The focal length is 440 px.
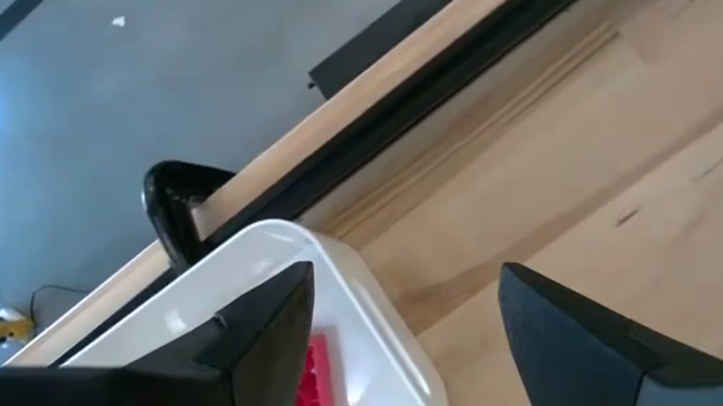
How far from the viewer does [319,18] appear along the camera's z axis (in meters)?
1.16

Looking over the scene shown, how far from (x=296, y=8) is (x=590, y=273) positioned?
1.15 meters

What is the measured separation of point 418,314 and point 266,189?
11.3 cm

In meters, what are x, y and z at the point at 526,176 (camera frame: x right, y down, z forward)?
(0.089, -0.014, 0.233)

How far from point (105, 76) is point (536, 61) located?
4.604ft

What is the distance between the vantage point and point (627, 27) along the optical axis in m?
0.23

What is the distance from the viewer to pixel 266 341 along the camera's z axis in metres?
0.07

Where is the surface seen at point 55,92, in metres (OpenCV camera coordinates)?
(-0.930, -0.337, 1.350)

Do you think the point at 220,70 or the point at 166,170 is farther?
the point at 220,70

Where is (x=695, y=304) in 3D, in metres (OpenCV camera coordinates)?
(0.166, 0.050, 0.210)

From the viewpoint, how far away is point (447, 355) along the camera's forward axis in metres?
0.24

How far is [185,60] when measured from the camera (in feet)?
4.10

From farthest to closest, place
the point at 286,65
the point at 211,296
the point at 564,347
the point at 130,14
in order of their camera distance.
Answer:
the point at 130,14 → the point at 286,65 → the point at 211,296 → the point at 564,347

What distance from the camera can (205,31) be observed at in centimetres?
124.3

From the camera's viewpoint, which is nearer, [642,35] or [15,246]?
[642,35]

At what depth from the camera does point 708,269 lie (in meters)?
0.21

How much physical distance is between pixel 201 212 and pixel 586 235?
22.4cm

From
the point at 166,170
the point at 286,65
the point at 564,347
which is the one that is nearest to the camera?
the point at 564,347

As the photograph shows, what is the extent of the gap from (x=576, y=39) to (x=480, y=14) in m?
0.05

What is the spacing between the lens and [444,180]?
0.800 ft

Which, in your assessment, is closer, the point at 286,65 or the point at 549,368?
the point at 549,368

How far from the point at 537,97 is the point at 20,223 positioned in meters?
1.59

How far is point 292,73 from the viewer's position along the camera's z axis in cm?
116.8
